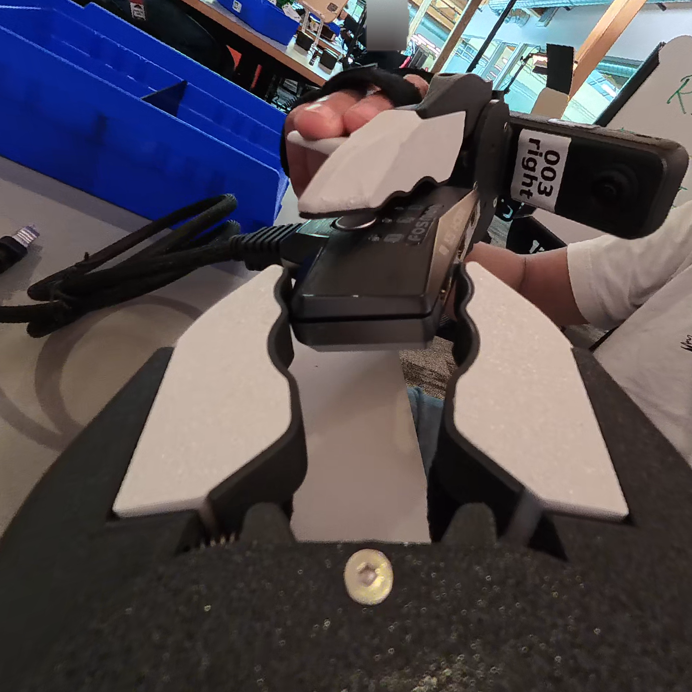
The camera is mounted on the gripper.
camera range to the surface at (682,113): 485 millimeters
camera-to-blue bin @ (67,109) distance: 301 millimeters
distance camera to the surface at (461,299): 109 millimeters
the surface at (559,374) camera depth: 81 millimeters
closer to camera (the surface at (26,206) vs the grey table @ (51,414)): The grey table @ (51,414)
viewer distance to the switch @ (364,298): 101 millimeters
